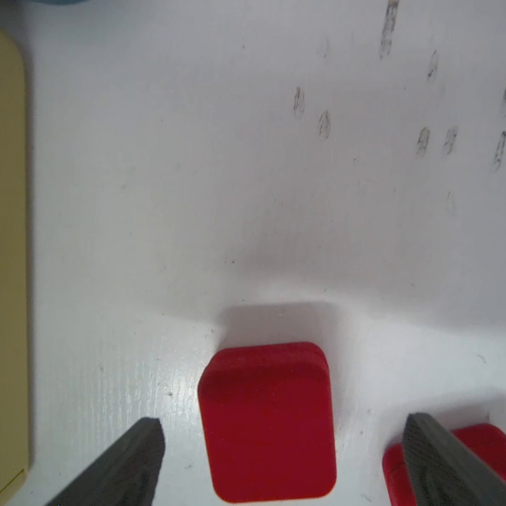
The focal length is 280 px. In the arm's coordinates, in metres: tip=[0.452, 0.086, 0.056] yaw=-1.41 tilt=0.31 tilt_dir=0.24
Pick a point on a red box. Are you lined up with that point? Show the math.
Red box: at (266, 421)
Spot straight below the gripper: (267, 394)
Error right in the picture ≈ 0.000 m
Error up in the picture ≈ -0.011 m
Picture right, in the arm's axes = (cos(yaw), sin(yaw)) = (cos(-1.41), sin(-1.41)) = (0.160, -0.987)
Picture up, in the arm's axes = (-sin(yaw), cos(yaw)) = (0.987, 0.160)
Move = error right · picture right + error up · picture up = 0.000 · (0.160, -0.987) + (-0.011) · (0.987, 0.160) = (-0.011, -0.002) m
Goal = tip + move = (0.452, 0.086) + (-0.011, -0.002) = (0.441, 0.084) m
Length of the move = √((-0.011)² + (-0.002)²) = 0.011 m
Lined up (within 0.02 m)? 0.011 < 0.02, so yes
